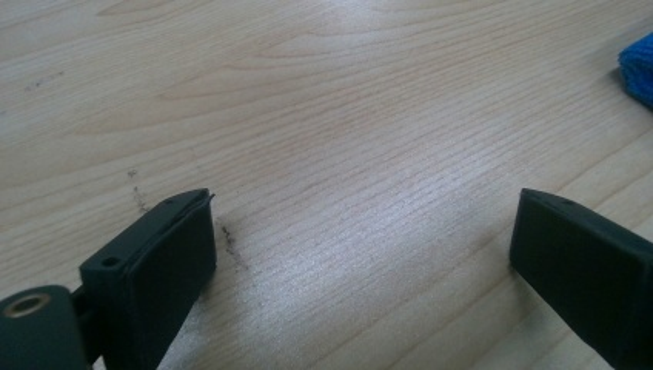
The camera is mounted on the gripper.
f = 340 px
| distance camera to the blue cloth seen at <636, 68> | 119 mm |
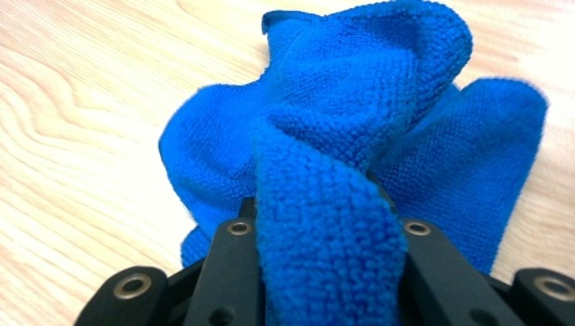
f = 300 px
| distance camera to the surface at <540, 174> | 140 mm |
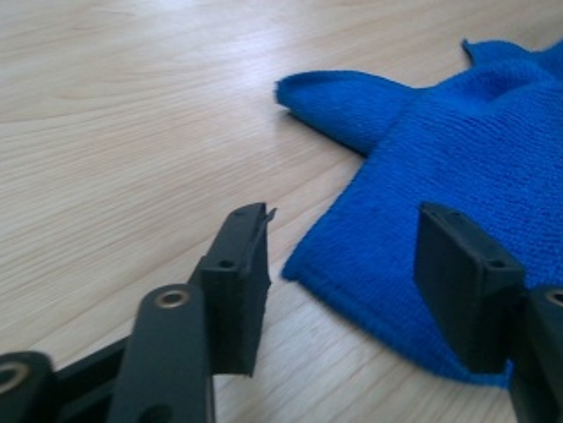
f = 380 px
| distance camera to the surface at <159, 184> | 150 mm |
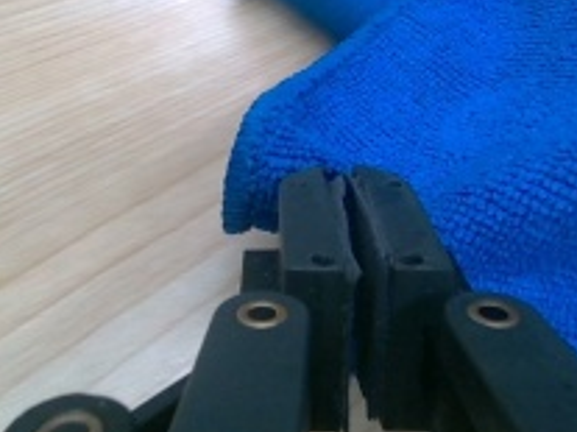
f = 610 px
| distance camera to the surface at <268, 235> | 140 mm |
